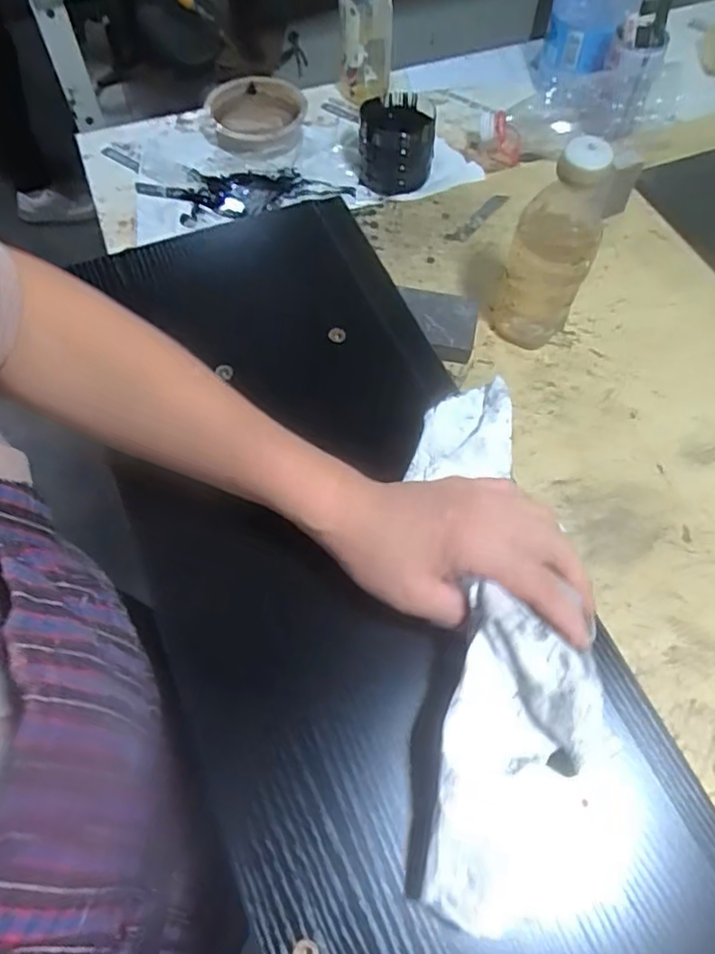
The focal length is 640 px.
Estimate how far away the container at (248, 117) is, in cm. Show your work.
Opposite edges: (204, 109), (306, 109)
Real span ≈ 13.5 cm
Apparent span = 306 - 204 = 102 px
Depth = focal length * real span / apparent span = 640 * 13.5 / 102 = 84.7 cm
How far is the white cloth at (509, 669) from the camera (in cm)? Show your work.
Opposite edges: (498, 376), (498, 935)
Real span ≈ 30.9 cm
Apparent span = 935 - 376 = 559 px
Depth = focal length * real span / apparent span = 640 * 30.9 / 559 = 35.4 cm
